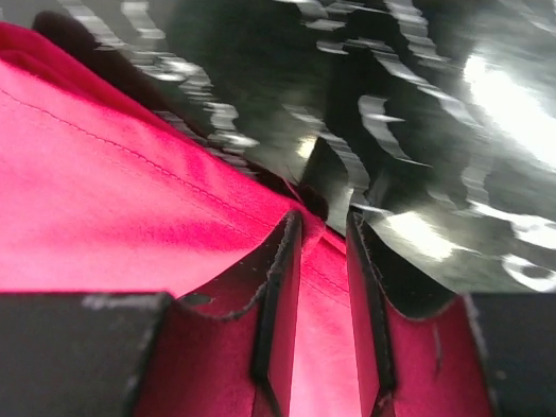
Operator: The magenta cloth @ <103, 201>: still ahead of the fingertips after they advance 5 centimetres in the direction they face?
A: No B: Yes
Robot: A
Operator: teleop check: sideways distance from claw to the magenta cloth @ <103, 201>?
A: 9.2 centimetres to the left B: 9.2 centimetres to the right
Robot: A
